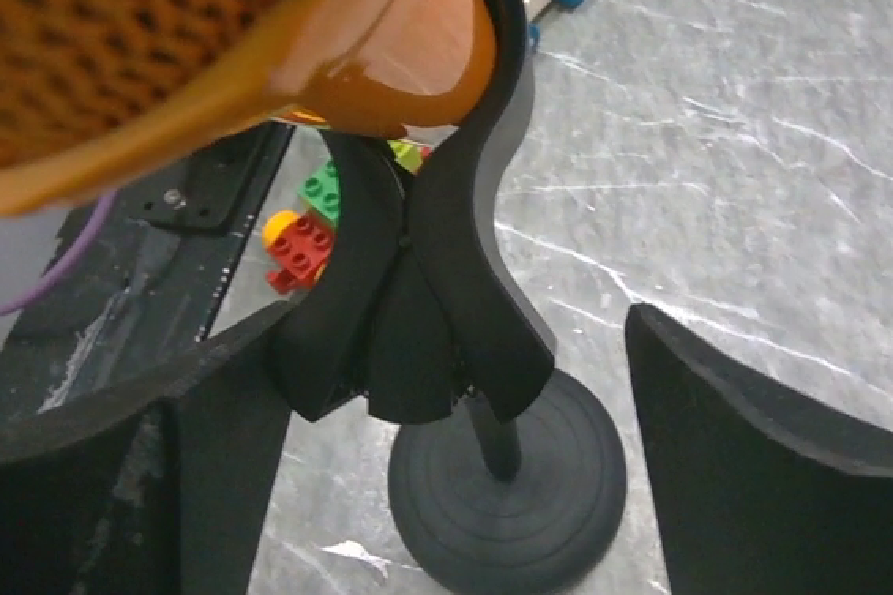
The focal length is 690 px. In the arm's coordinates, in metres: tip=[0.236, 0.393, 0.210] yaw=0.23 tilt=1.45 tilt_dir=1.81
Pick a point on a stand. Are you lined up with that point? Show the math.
Stand: pixel (507, 494)
Spot straight below the gripper: (462, 317)
Gap right in the picture ≈ -0.009 m (measured parallel to the ground, though from here the point appears right of the landing spot)
Gap up in the picture ≈ 0.003 m
Picture right, in the arm's axes = (cos(yaw), sin(yaw)) = (cos(0.23), sin(0.23)) = (0.974, 0.228)
Picture up, in the arm's axes = (-sin(yaw), cos(yaw)) = (-0.228, 0.974)
Move = gap right × picture right + gap up × picture up = -0.009 × (0.974, 0.228) + 0.003 × (-0.228, 0.974) = (-0.009, 0.001) m
New position = tip + move = (0.236, 0.393) + (-0.009, 0.001) = (0.227, 0.394) m
Length of the move = √((-0.009)² + 0.001²) = 0.009 m
Lined up (within 0.02 m)? 0.009 < 0.02, so yes
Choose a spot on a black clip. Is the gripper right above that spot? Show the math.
Black clip: pixel (433, 313)
Spot straight below the gripper: (462, 317)
Gap right in the picture ≈ -0.005 m
Gap up in the picture ≈ -0.004 m
Picture right, in the arm's axes = (cos(yaw), sin(yaw)) = (cos(0.23), sin(0.23)) = (0.974, 0.228)
Picture up, in the arm's axes = (-sin(yaw), cos(yaw)) = (-0.228, 0.974)
Move = gap right × picture right + gap up × picture up = -0.005 × (0.974, 0.228) + (-0.004) × (-0.228, 0.974) = (-0.004, -0.005) m
New position = tip + move = (0.236, 0.393) + (-0.004, -0.005) = (0.232, 0.388) m
Length of the move = √((-0.004)² + (-0.005)²) = 0.006 m
Lined up (within 0.02 m)? 0.006 < 0.02, so yes
